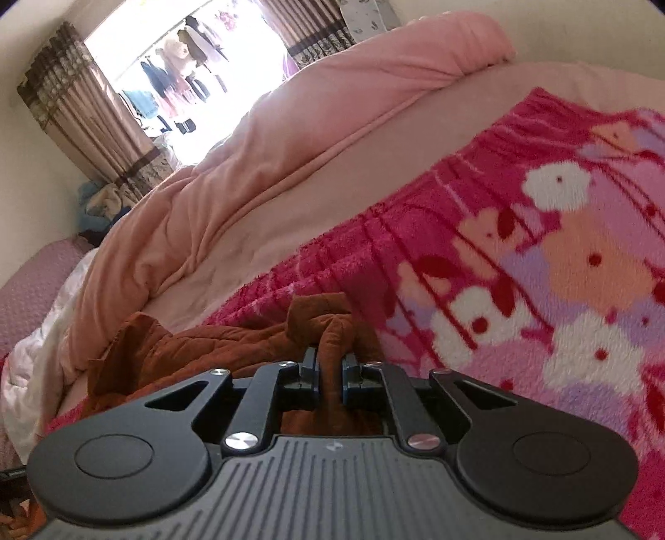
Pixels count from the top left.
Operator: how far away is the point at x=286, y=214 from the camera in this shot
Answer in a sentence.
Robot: Its depth is about 414 mm.
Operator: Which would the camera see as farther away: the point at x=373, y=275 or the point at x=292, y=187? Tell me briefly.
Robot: The point at x=292, y=187, by depth.
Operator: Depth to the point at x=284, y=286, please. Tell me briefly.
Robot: About 232 mm from the camera.
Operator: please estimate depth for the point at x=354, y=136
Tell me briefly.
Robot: 471 mm, roughly.
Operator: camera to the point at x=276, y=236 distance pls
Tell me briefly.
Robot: Roughly 379 mm.
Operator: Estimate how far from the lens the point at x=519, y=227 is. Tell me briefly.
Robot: Somewhere near 157 mm.
